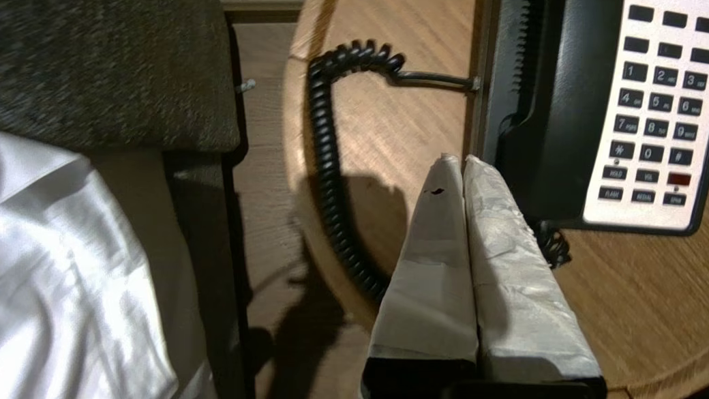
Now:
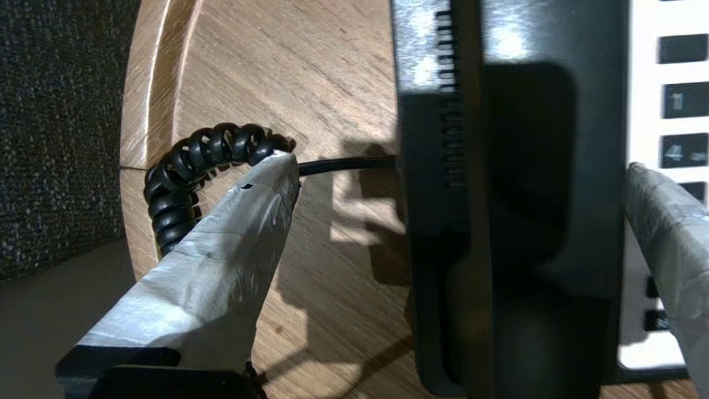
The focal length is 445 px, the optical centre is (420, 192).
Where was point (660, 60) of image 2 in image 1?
[624, 48]
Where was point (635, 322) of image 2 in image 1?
[594, 194]
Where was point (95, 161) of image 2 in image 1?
[165, 77]
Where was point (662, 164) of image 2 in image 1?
[619, 103]
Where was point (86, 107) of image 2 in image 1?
[165, 32]
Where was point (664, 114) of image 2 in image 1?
[623, 77]
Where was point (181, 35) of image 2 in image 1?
out of view
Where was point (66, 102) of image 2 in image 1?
[156, 23]
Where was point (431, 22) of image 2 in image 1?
[522, 1]
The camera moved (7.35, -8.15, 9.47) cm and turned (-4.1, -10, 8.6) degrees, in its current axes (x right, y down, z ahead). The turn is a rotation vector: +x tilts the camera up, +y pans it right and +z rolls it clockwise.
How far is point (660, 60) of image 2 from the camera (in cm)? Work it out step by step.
Match in image 1: (624, 48)
Lens distortion: small
Corrected for the turn = (624, 48) rotated by (4.1, 10, -8.6) degrees = (704, -44)
Shift in y = -44 - 60 = -104 px
Pixels from centre = -44 - 192 = -236 px
Depth = (focal length * move down - pixels from centre * move ahead) / shift = (445 * (-8.15) - (-236) * 9.47) / (-104) = (-3626.75 - (-2234.92)) / (-104) = -1391.83 / (-104) = 13.4 cm
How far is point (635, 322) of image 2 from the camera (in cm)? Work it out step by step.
Match in image 1: (594, 194)
Lens distortion: small
Corrected for the turn = (594, 194) rotated by (4.1, 10, -8.6) degrees = (688, 126)
Shift in y = 126 - 322 = -196 px
Pixels from centre = 126 - 192 = -66 px
Depth = (focal length * move down - pixels from centre * move ahead) / shift = (445 * (-8.15) - (-66) * 9.47) / (-196) = (-3626.75 - (-625.02)) / (-196) = -3001.73 / (-196) = 15.3 cm
